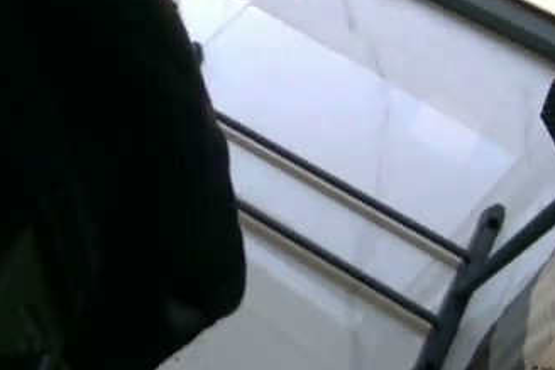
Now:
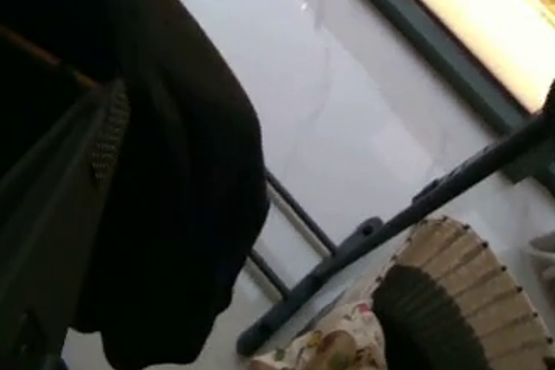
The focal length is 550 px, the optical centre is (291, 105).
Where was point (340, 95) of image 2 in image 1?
[404, 88]
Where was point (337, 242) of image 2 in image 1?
[464, 245]
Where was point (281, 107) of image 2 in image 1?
[348, 122]
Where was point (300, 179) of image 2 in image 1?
[400, 192]
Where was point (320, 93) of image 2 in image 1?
[382, 94]
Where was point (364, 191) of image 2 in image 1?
[472, 181]
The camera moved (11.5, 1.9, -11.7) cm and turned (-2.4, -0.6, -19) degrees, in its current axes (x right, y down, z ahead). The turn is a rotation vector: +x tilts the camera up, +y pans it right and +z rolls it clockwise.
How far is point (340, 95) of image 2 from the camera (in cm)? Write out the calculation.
In image 1: (404, 88)
Lens distortion: small
With the camera's turn undone = (404, 88) rotated by (2.4, 0.6, 19) degrees = (413, 104)
Disparity in x = 413 - 340 = 73 px
Pixels from centre = 413 - 291 = 122 px
Depth = (focal length × move right - pixels from centre × move ahead) / disparity = (550 × 11.5 - 122 × (-11.7)) / 73 = (6325 - (-1427.4)) / 73 = 7752.4 / 73 = 106.2 cm
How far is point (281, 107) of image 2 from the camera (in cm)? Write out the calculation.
In image 1: (348, 122)
Lens distortion: small
With the camera's turn undone = (348, 122) rotated by (2.4, 0.6, 19) degrees = (349, 118)
Disparity in x = 349 - 281 = 68 px
Pixels from centre = 349 - 291 = 58 px
Depth = (focal length × move right - pixels from centre × move ahead) / disparity = (550 × 11.5 - 58 × (-11.7)) / 68 = (6325 - (-678.6)) / 68 = 7003.6 / 68 = 103.0 cm
